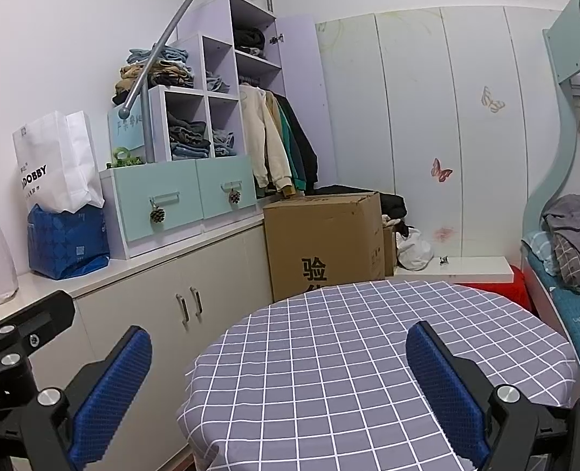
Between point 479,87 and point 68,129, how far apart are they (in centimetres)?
190.2

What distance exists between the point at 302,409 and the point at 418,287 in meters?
0.416

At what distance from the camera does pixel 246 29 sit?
1.694m

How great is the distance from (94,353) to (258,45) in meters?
1.813

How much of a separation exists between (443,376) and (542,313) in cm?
147.7

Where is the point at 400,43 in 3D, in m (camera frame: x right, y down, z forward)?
(0.643, -1.097, 1.605)

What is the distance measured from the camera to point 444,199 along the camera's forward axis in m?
1.717

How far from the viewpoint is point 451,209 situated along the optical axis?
67.33 inches

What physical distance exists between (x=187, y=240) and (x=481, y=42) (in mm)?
1818

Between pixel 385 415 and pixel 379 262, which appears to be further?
pixel 379 262

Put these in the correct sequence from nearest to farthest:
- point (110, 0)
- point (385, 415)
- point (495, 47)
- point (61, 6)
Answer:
1. point (385, 415)
2. point (61, 6)
3. point (110, 0)
4. point (495, 47)

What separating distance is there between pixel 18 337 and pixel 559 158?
6.690ft

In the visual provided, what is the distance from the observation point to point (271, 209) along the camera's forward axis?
4.602ft

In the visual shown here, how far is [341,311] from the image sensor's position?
2.025 ft

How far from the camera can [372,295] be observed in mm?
674

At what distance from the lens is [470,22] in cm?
138.6

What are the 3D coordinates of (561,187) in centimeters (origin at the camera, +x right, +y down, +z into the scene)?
(148.0, -25.7, 134.8)

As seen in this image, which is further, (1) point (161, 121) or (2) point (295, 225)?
(2) point (295, 225)

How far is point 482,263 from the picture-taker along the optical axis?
1.581 metres

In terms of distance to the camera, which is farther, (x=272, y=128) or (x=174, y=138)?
(x=272, y=128)

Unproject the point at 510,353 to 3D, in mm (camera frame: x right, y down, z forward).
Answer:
(315, 168, 377)

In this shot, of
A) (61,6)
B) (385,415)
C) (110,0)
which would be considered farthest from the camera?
(110,0)

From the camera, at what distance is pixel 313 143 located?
6.262ft
